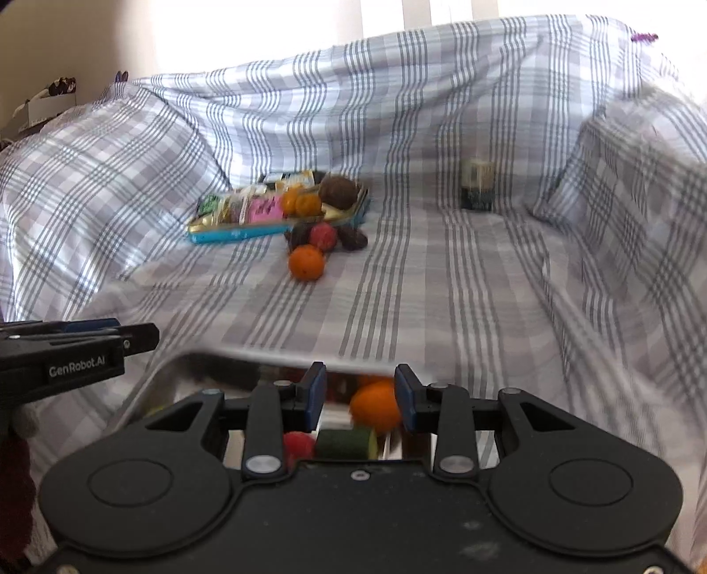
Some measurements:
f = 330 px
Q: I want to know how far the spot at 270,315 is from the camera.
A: I'd say 13 inches.
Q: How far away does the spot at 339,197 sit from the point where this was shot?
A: Maybe 20 inches.
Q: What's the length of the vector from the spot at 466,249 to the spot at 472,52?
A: 15 inches or so.
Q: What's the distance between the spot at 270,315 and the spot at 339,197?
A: It comes to 10 inches.
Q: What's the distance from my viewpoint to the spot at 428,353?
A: The spot at 428,353 sits about 11 inches away.
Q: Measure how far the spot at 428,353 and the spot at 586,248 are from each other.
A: Looks like 13 inches.
